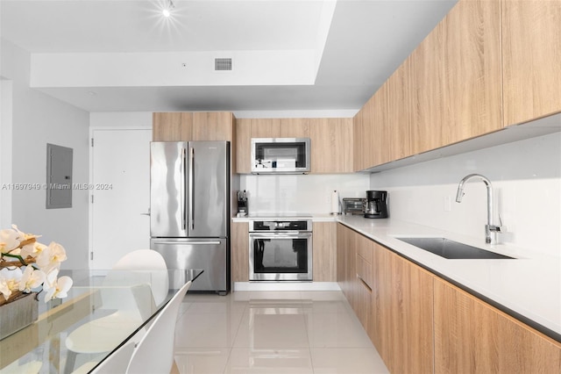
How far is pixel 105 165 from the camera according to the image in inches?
161

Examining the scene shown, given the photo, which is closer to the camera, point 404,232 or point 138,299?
point 138,299

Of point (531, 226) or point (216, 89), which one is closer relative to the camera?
point (531, 226)

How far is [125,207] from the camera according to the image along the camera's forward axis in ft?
13.4

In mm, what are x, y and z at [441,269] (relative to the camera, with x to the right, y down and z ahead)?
(614, 316, 1089)

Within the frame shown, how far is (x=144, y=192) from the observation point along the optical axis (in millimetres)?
4082

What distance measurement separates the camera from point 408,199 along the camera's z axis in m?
2.81

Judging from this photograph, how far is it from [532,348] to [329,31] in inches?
81.7

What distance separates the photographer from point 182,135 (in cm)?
343

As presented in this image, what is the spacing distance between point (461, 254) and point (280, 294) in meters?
2.12

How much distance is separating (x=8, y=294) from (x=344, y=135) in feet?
11.2

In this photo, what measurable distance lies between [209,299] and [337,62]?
279 centimetres

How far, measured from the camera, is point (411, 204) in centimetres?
273

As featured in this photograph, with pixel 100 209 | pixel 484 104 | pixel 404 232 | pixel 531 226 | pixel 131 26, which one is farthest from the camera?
pixel 100 209

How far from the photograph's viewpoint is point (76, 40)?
2.88 metres

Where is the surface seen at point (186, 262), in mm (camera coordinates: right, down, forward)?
(-1093, 869, 3309)

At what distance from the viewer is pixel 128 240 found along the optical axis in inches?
161

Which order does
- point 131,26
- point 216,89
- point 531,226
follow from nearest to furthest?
point 531,226 → point 131,26 → point 216,89

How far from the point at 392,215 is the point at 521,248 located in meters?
1.79

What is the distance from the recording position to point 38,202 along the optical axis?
128 inches

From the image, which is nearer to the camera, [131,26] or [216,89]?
[131,26]

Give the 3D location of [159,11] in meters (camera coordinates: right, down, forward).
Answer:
(-1.02, -1.48, 2.42)

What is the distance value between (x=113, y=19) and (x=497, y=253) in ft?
10.8
